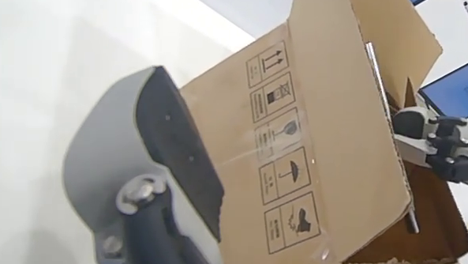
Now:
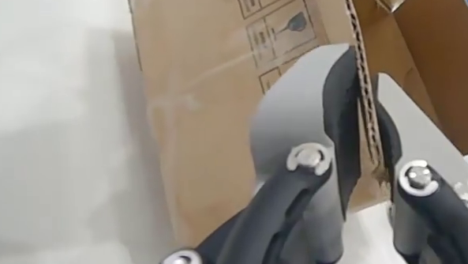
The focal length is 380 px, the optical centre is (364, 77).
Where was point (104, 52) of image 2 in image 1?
hidden
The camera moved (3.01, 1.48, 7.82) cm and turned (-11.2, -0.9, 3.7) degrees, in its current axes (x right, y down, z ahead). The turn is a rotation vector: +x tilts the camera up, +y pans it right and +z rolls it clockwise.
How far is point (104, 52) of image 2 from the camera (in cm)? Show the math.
Same point in image 1: hidden, so can't triangulate
Depth by eye ≈ 32.3 cm
